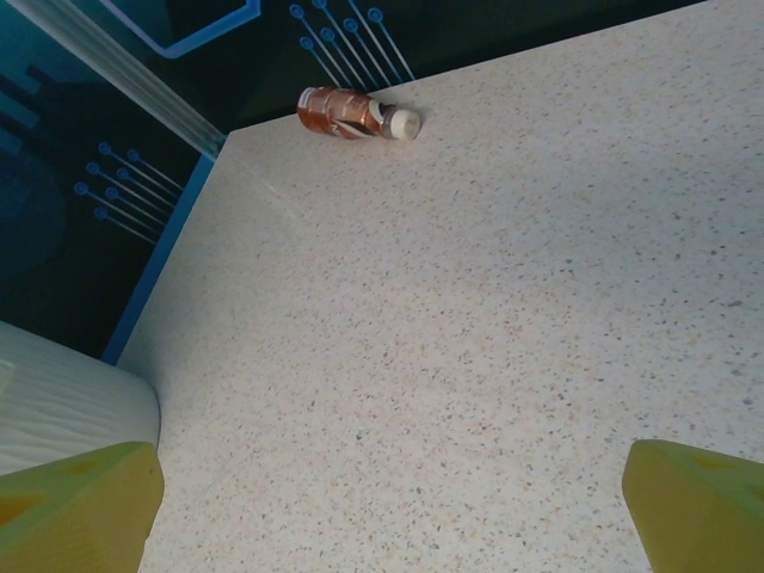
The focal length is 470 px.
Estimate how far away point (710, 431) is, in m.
0.266
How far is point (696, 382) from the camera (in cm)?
28.0
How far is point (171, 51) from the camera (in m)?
0.676
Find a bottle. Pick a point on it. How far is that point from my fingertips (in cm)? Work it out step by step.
Where the fingertips would meet: at (390, 464), depth ≈ 9.3 cm
Bottle: at (338, 112), depth ≈ 54.1 cm
Ahead = object depth − fingertip depth = 54.1 − 9.3 = 44.8 cm
Right of the fingertips ≈ -5.4 cm
Down from the fingertips ≈ -24.2 cm
Total distance = √(ahead² + right² + down²) = √(44.8² + (-5.4)² + (-24.2)²) = 51.2 cm
